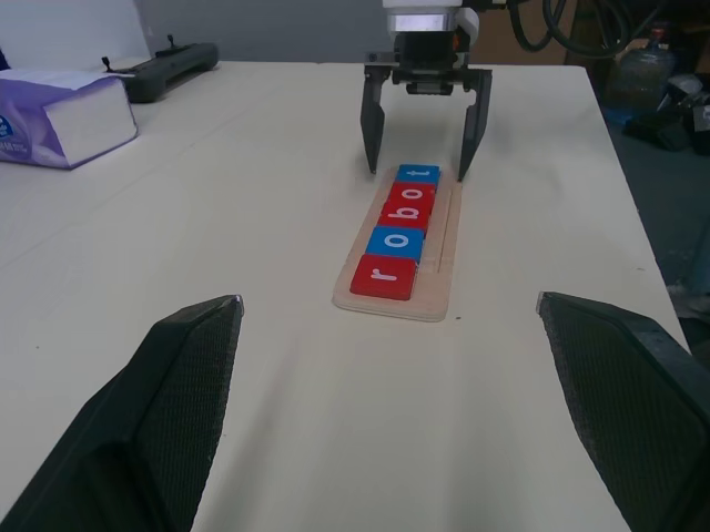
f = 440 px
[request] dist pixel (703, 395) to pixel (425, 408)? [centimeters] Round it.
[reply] 13 cm
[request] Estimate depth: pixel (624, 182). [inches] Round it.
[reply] 14 in
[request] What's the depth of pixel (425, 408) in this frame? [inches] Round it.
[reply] 7 in
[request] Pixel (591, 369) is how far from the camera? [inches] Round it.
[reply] 3 in
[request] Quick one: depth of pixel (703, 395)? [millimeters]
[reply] 61 mm
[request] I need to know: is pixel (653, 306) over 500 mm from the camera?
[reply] no
